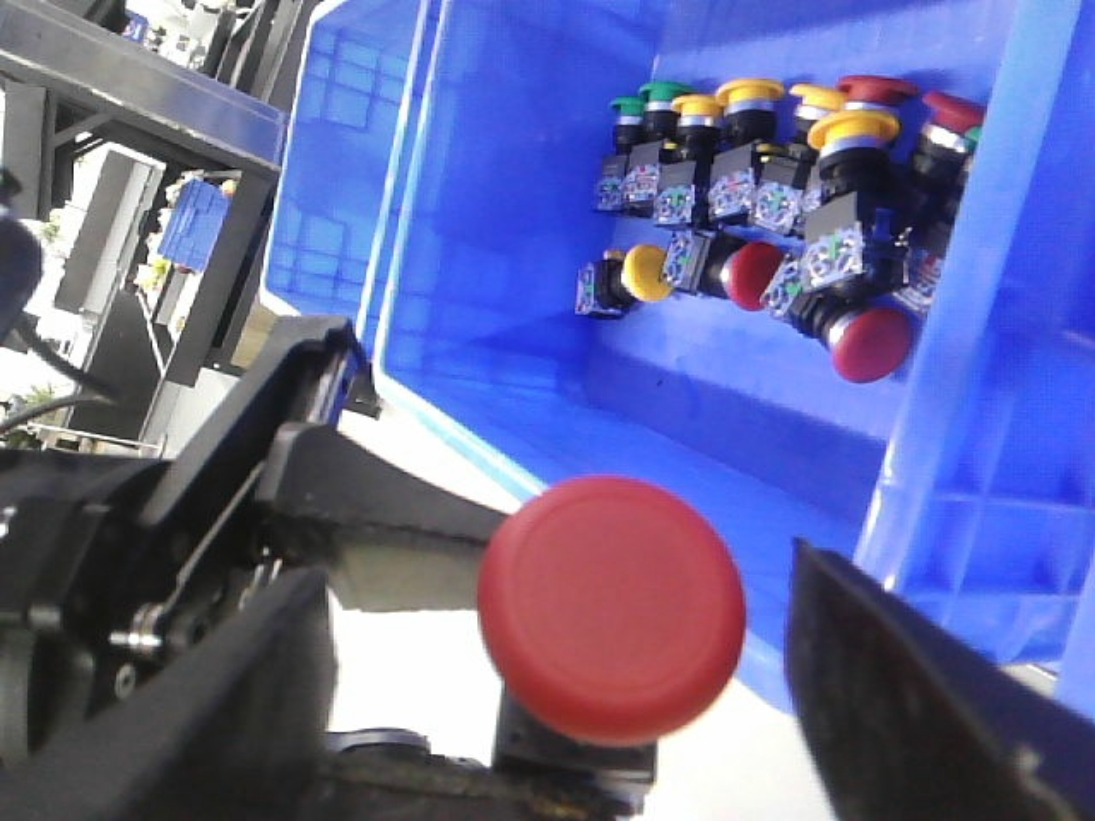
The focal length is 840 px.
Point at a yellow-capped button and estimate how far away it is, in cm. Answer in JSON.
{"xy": [644, 260], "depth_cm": 53.4}
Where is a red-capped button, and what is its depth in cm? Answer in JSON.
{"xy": [613, 599], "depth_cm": 10.4}
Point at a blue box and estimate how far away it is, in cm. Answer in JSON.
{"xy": [945, 474], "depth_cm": 20.4}
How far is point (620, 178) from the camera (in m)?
0.58
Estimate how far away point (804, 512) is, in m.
0.41
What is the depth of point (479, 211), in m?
0.57
